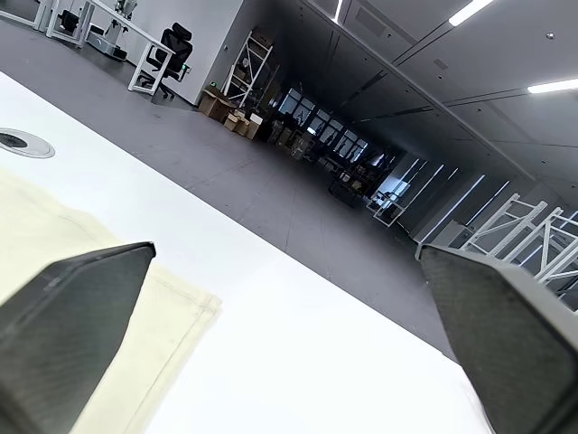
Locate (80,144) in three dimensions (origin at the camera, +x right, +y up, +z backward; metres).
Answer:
(-0.281, 0.120, -0.372)

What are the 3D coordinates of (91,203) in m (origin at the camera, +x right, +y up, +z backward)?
(-0.211, 0.031, -0.296)

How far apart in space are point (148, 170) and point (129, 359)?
310 mm

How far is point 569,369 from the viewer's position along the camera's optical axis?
4.3 centimetres

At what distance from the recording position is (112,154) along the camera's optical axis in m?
0.397

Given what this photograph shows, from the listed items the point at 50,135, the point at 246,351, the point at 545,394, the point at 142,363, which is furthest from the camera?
the point at 50,135

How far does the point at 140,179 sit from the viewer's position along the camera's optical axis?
0.386 metres

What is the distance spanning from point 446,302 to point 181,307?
230 mm

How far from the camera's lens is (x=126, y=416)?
165 mm

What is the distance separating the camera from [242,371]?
235 millimetres

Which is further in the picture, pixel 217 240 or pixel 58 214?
pixel 217 240

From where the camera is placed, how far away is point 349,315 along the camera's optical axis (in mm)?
415

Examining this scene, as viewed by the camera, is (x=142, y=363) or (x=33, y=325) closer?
(x=33, y=325)

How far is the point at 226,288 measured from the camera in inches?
12.10

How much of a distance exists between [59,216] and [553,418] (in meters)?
0.340

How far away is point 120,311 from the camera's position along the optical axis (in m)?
0.078

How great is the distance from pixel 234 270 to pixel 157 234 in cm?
9.8

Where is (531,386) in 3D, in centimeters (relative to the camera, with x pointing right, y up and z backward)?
(4.6, -2.9, -5.1)

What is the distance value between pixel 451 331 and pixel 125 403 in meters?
0.190

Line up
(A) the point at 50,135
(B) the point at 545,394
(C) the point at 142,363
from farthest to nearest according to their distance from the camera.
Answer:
(A) the point at 50,135, (C) the point at 142,363, (B) the point at 545,394

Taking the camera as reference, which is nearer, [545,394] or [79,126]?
[545,394]

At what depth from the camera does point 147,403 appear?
17.7cm

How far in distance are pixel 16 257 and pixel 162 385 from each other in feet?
0.483
